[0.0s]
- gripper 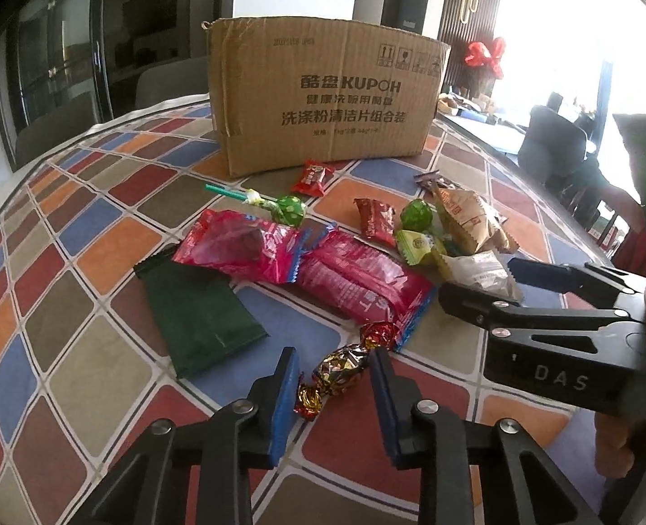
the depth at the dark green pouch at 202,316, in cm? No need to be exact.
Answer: 14 cm.
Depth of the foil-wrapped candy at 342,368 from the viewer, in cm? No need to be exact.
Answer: 11 cm.
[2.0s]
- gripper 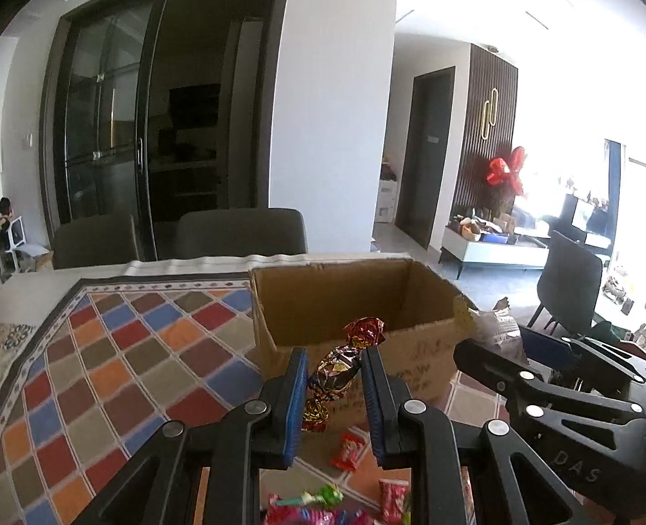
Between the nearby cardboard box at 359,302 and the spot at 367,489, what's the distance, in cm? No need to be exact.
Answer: 25 cm.
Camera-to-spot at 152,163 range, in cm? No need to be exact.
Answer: 289 cm.
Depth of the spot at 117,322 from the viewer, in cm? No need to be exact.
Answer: 42 cm.
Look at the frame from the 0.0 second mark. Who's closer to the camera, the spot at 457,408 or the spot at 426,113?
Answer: The spot at 457,408.
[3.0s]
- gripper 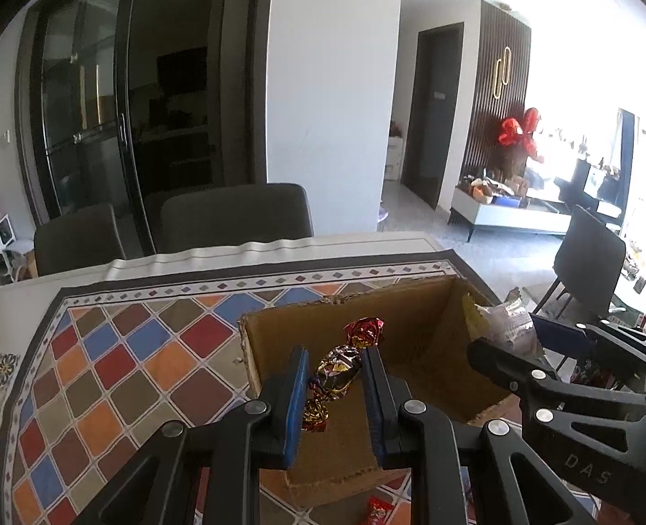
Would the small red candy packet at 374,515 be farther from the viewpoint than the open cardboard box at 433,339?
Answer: No.
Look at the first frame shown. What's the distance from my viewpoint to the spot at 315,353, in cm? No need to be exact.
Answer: 14 cm.
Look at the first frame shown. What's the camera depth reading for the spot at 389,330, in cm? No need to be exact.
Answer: 14 cm.
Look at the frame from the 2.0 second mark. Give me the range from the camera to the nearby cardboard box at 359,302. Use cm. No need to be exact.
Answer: 39 cm.
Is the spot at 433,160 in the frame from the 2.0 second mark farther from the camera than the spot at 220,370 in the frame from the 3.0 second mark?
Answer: Yes.
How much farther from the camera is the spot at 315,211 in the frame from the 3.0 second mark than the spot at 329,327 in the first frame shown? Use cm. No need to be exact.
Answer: 128 cm.
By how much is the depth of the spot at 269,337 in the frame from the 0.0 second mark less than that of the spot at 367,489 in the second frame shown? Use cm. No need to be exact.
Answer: 7 cm.
